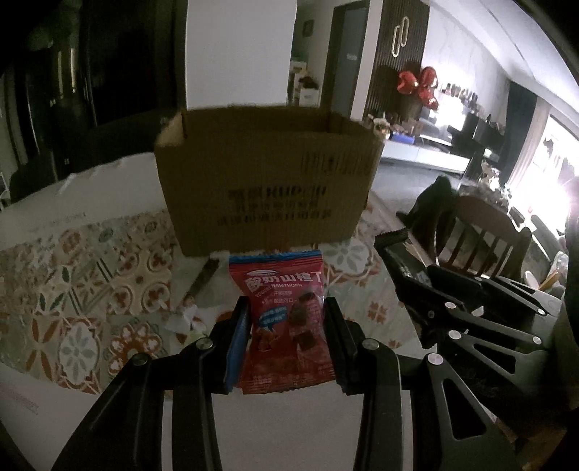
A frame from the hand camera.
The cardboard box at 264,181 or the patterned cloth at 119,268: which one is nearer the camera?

cardboard box

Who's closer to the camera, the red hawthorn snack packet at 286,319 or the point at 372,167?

red hawthorn snack packet at 286,319

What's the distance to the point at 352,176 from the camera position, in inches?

9

